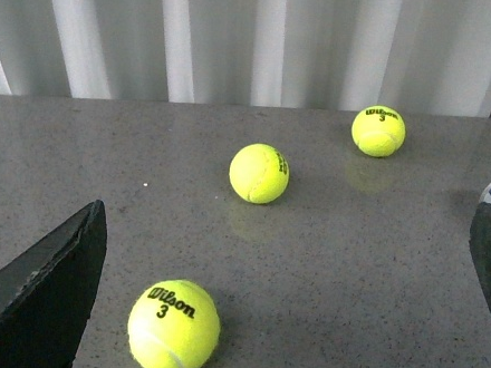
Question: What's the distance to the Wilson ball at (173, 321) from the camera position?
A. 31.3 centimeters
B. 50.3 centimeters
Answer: A.

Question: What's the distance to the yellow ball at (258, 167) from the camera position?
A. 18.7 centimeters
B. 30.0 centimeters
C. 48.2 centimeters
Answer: C.

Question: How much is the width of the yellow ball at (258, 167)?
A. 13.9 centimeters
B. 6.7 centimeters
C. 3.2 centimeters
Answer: B.

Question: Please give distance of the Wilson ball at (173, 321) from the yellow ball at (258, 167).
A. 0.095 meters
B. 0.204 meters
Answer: B.

